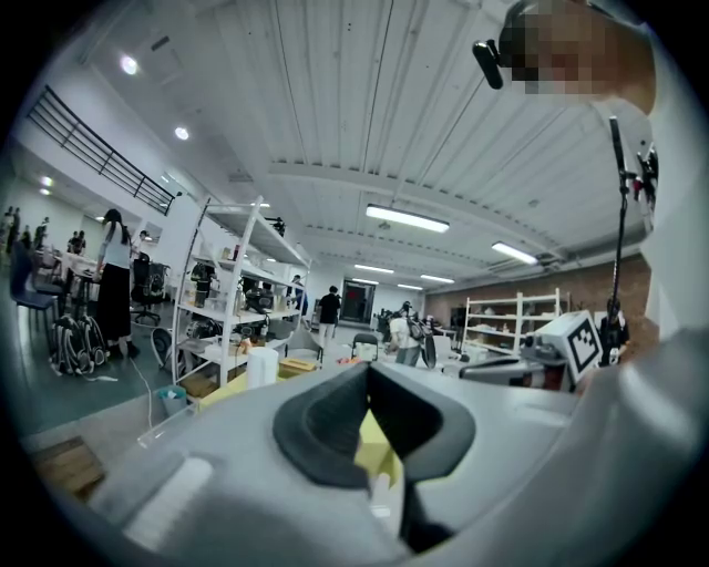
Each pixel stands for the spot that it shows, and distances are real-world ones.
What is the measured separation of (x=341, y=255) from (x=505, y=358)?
5124 mm

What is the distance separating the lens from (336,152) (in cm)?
164.2

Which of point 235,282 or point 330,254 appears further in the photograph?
point 330,254

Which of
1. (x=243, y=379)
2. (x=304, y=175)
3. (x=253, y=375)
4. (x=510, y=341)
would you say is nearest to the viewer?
(x=253, y=375)

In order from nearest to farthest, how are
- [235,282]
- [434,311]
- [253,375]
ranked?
[253,375] < [235,282] < [434,311]

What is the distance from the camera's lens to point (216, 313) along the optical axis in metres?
1.038

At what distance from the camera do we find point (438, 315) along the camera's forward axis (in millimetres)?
5795

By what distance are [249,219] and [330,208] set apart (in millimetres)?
1981

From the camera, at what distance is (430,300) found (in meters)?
6.367

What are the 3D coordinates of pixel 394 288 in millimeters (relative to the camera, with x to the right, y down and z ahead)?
(1043, 237, 5677)

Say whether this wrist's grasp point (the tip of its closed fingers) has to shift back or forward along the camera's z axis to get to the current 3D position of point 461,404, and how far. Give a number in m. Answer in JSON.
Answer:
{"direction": "back", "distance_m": 0.061}

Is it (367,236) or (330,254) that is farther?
(330,254)

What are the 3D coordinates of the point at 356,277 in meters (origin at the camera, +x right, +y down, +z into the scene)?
(-0.275, -0.138, 5.458)

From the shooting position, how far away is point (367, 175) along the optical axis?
1899mm

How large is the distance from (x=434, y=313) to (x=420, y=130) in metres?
5.833

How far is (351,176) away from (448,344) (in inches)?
141.21

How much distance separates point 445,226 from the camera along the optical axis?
218.1cm

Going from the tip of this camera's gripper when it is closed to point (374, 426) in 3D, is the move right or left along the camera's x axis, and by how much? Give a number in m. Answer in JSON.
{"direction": "right", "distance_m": 0.038}

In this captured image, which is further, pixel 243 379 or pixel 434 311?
pixel 434 311

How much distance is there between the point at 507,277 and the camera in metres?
3.814

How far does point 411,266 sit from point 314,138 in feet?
14.238

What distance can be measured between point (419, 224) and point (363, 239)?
1.782 meters

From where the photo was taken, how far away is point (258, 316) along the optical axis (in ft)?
4.765

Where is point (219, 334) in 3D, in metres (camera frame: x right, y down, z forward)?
(-1.985, 0.735, 1.815)

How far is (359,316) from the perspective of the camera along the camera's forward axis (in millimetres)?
5584

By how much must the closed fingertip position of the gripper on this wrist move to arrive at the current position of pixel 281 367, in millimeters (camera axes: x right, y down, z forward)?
(-521, 479, 800)

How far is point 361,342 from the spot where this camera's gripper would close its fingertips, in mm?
2987
